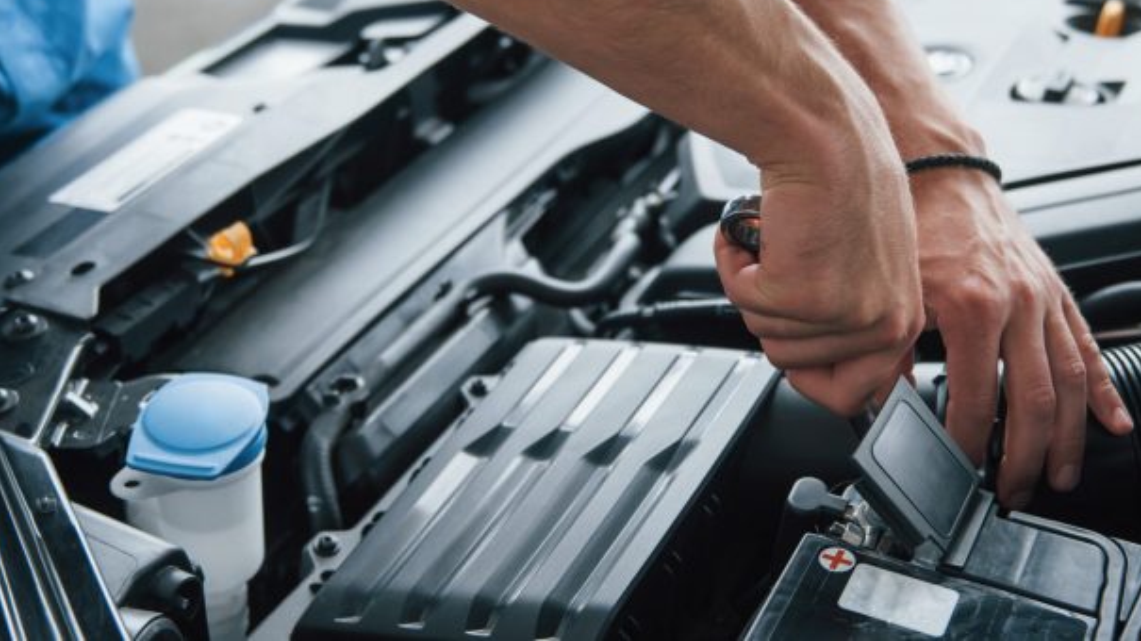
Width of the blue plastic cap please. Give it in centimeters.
7.0 cm
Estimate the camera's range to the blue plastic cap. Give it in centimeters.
99.4 cm
